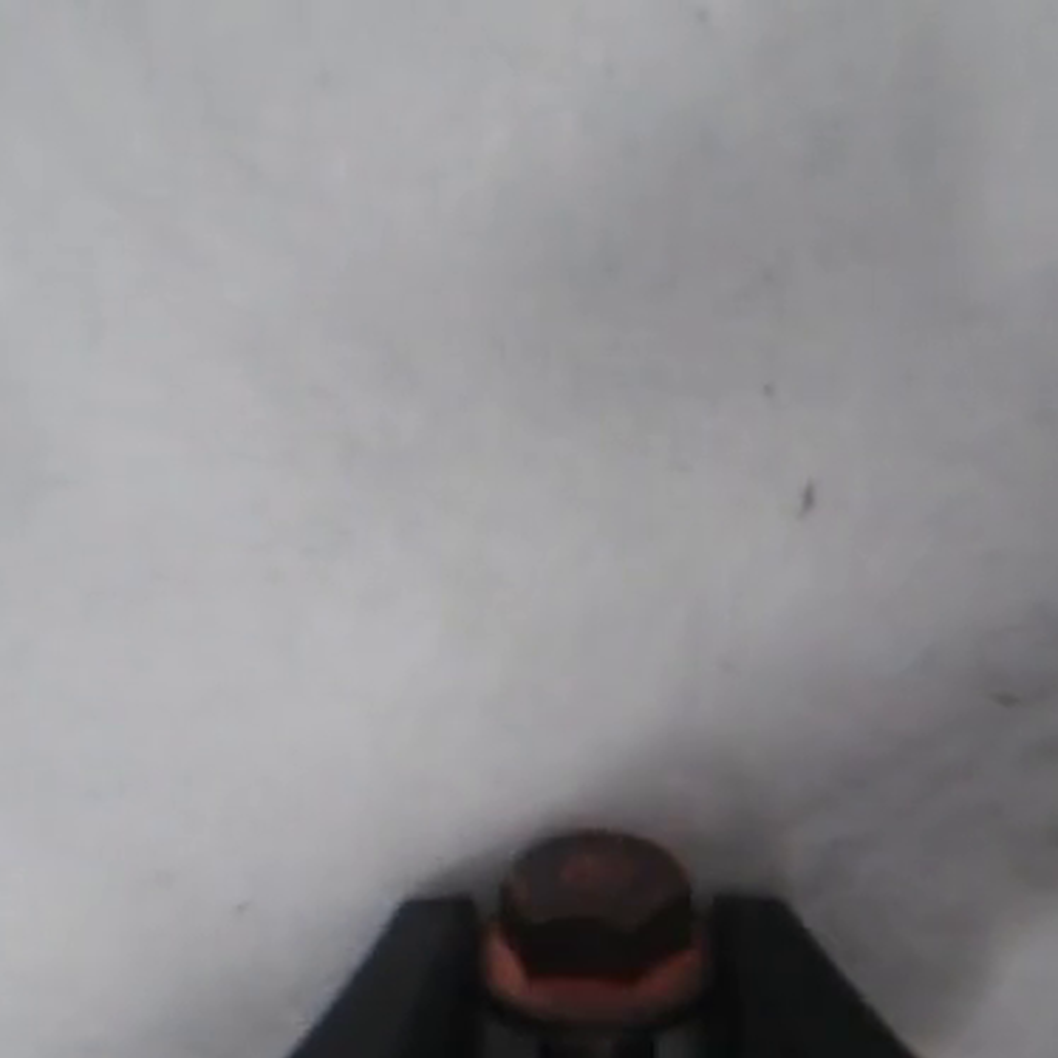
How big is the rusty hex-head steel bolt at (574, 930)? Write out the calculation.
Actual size ≈ 1.7 cm
Endpoints: (490, 930), (700, 930)
Size in pixels = 700 − 490 = 210 px
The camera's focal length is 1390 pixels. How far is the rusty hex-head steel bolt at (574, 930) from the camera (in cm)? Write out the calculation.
Distance = focal length × actual size ÷ size in pixels = 1390 × 1.7 ÷ 210 = 11.3 cm
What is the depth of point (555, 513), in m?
0.115
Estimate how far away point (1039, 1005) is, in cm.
12.4
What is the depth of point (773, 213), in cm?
10.8
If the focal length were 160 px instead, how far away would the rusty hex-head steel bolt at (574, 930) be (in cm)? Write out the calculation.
Distance = focal length × actual size ÷ size in pixels = 160 × 1.7 ÷ 210 = 1.3 cm
